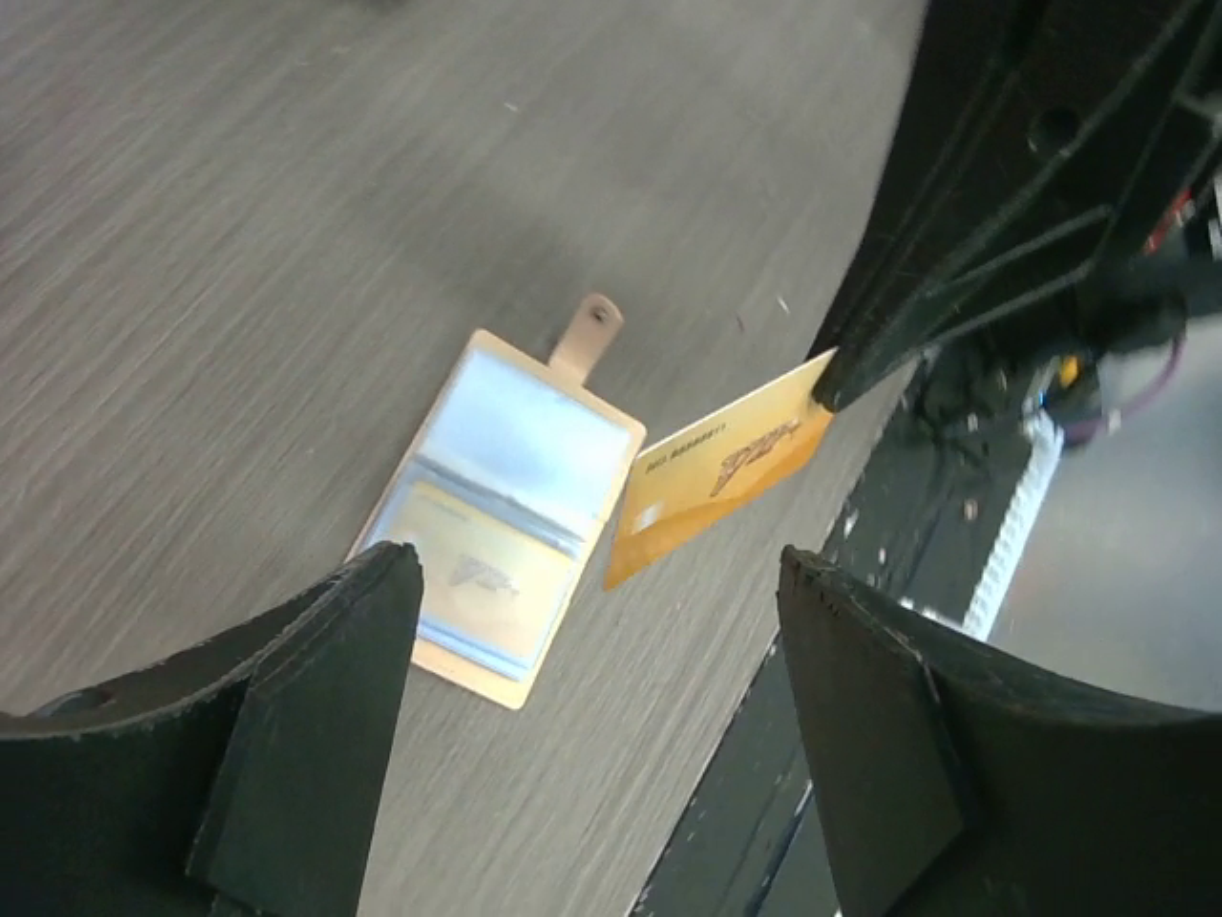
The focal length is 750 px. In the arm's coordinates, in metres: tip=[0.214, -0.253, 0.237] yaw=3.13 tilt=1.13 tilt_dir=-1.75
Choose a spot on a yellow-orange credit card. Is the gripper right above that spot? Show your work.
Yellow-orange credit card: pixel (736, 453)
Spot straight below the gripper: (446, 599)
Offset right in the image ≈ 0.044 m
Offset up in the image ≈ 0.029 m
Image right, in the arm's axes = (cos(yaw), sin(yaw)) = (cos(3.13), sin(3.13)) = (-1.000, 0.012)
Image up, in the arm's axes = (-sin(yaw), cos(yaw)) = (-0.012, -1.000)
Move = offset right × image right + offset up × image up = 0.044 × (-1.000, 0.012) + 0.029 × (-0.012, -1.000) = (-0.044, -0.028) m
Target = tip + move = (0.214, -0.253) + (-0.044, -0.028) = (0.170, -0.281) m
Distance to move = √((-0.044)² + (-0.028)²) = 0.052 m
Lined up (within 0.02 m)? 0.052 ≥ 0.02, so no
